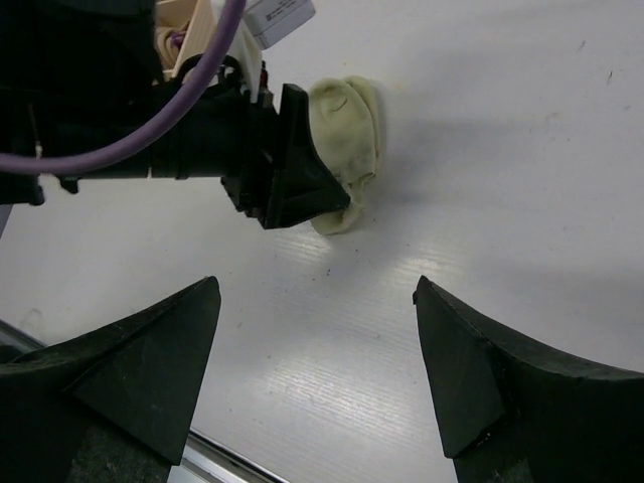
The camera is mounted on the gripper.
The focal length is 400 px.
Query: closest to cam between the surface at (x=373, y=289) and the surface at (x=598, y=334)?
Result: surface at (x=598, y=334)
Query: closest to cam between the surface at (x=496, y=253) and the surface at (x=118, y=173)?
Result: surface at (x=118, y=173)
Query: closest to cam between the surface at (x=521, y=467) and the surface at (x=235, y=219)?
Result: surface at (x=521, y=467)
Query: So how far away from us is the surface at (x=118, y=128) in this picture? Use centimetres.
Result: 21.6
